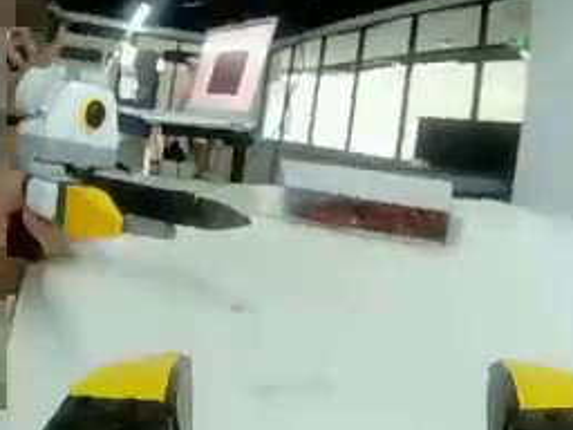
1. Q: distance between the point at <542, 272> and the white box seen at <372, 195>? Roughly is fine.
255 millimetres
2. Which is closer to the camera if you compare the white box seen at <372, 195> and the point at <180, 52>?
the white box seen at <372, 195>
3. From where this photo was taken, how far away is the point at <455, 25>? Roughly is fine.
3876 millimetres
4. What is the distance between the point at <459, 428> and the point at <455, 25>, measured point to point? Roughly is fine.
4365 millimetres
5. Give me the direct distance from the point at <110, 413> to the point at <180, 52>. Roughly is fine.
5399 millimetres
6. What is the range offset of the point at <542, 272> behind the point at <110, 413>? Roughly is fine.
398 millimetres
7. Report the point-to-point distance between the point at <189, 265> and the point at <569, 195>. Roughly is fine.
2617 millimetres
